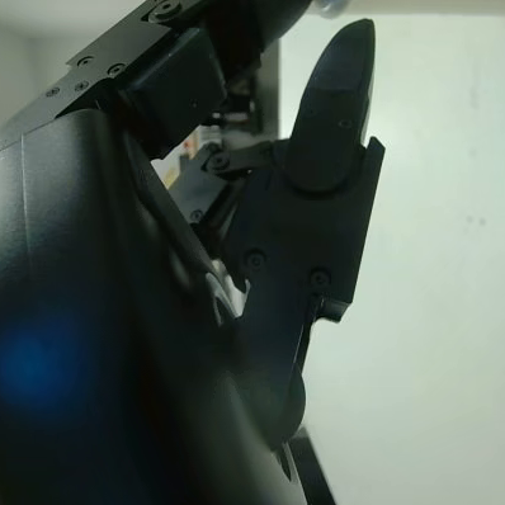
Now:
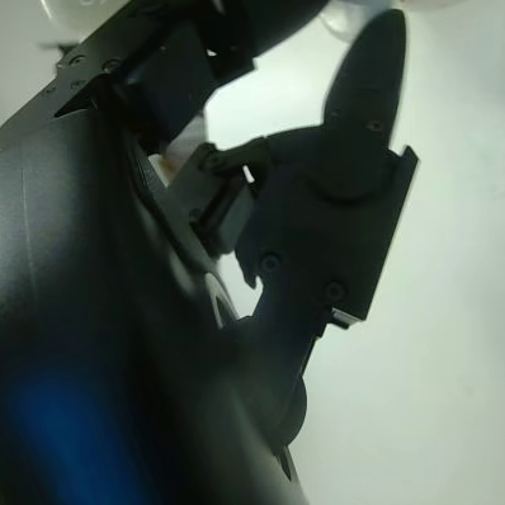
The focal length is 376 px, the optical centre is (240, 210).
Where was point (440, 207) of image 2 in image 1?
out of view
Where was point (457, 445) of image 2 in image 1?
out of view
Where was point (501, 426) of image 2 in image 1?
out of view
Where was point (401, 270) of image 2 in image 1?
out of view
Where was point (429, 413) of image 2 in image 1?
out of view
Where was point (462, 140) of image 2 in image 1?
out of view
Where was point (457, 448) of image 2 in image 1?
out of view
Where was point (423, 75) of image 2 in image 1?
out of view
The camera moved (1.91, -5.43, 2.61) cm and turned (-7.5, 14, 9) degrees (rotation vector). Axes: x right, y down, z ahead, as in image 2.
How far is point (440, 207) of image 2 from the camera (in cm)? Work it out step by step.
Match in image 1: out of view, so can't triangulate
Depth by eye ≈ 18.9 cm
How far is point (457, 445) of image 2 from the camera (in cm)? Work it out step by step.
Match in image 1: out of view, so can't triangulate
Depth by eye ≈ 22.8 cm
